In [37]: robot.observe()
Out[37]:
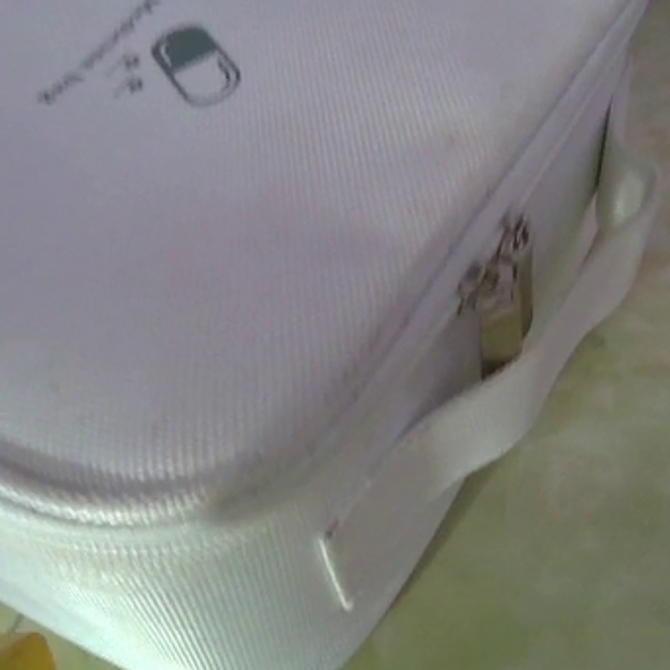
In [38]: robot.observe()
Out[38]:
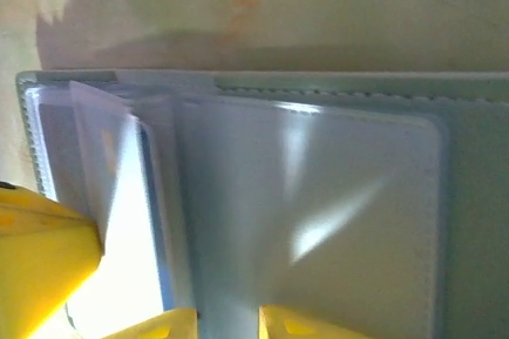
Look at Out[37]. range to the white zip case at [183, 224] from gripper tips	0.109 m.
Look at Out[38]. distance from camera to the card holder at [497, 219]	0.064 m.
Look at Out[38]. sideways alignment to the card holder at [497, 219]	Right by 0.038 m.
